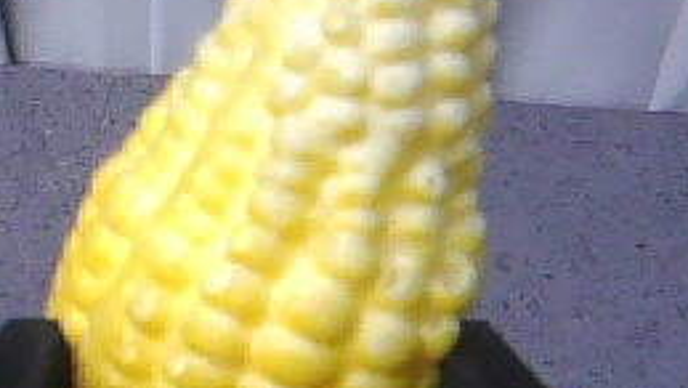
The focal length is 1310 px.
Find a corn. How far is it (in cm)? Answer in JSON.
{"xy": [272, 264], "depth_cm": 10.2}
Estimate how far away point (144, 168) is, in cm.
11.3
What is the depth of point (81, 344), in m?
0.112
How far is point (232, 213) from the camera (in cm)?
10.4
